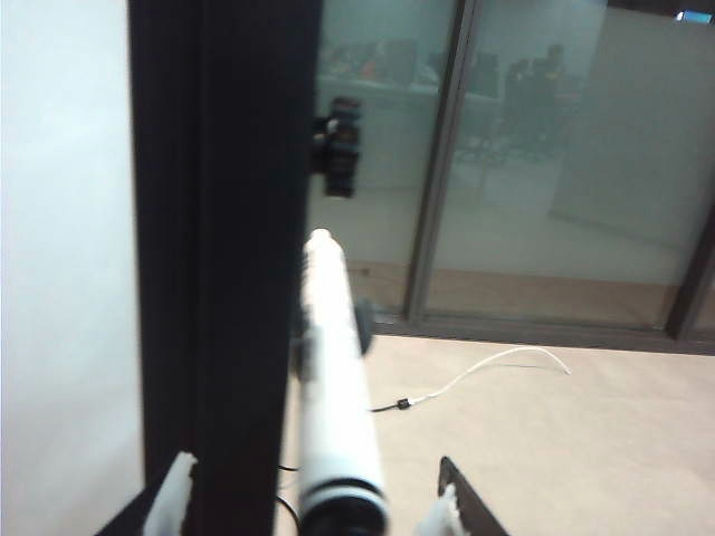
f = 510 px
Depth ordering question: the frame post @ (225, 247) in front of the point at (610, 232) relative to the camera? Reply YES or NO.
YES.
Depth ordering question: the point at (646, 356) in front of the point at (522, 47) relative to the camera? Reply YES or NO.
NO.
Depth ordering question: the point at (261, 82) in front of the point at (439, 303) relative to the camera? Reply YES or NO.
YES.
